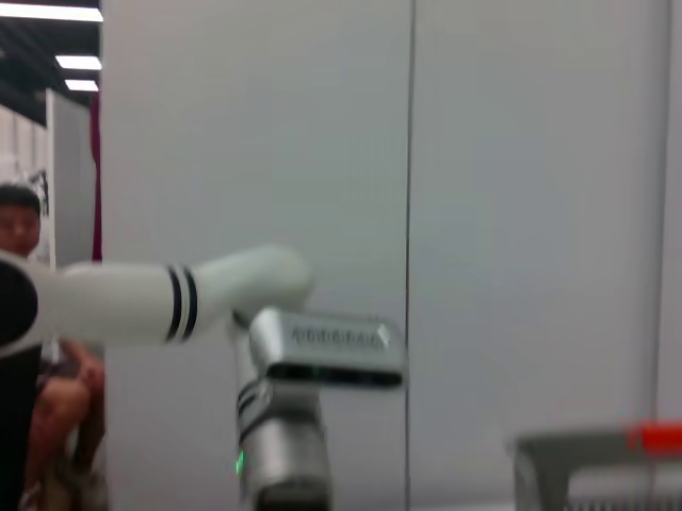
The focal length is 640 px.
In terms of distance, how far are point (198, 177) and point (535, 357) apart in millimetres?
500

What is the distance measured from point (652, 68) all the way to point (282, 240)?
53.5 cm

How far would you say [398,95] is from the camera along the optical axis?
0.83 metres

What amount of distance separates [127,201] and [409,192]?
0.36 meters

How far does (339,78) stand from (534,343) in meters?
0.43

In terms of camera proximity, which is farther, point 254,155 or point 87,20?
point 87,20

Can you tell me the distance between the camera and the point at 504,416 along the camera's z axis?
0.87m

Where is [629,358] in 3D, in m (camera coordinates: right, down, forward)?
(0.380, 0.133, 0.878)

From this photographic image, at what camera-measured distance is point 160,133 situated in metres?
0.81

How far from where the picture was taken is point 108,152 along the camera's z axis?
806mm

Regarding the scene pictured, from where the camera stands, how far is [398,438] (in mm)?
859

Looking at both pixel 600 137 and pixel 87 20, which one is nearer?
pixel 600 137

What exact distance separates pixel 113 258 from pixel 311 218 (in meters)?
0.25

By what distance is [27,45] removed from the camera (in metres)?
3.00

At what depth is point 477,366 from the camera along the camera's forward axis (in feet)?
2.83

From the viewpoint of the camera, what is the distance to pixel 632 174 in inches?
33.95

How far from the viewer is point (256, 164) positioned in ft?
2.70

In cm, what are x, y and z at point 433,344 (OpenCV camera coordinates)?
(11.4, 11.2, 85.4)

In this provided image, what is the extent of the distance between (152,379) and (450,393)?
1.267 ft

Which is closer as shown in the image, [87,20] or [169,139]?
[169,139]

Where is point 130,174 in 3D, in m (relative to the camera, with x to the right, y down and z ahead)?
(-0.270, -0.107, 0.809)
